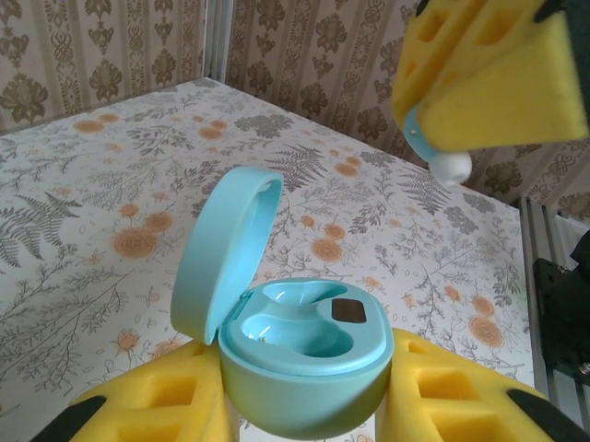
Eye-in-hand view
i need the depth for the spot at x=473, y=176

72.3 centimeters

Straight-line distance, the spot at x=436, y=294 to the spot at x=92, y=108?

62.6 centimeters

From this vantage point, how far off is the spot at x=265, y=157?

58.9 centimeters

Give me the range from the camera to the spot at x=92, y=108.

61.9 centimeters

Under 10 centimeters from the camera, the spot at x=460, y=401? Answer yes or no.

yes

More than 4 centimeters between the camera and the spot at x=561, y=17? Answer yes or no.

yes

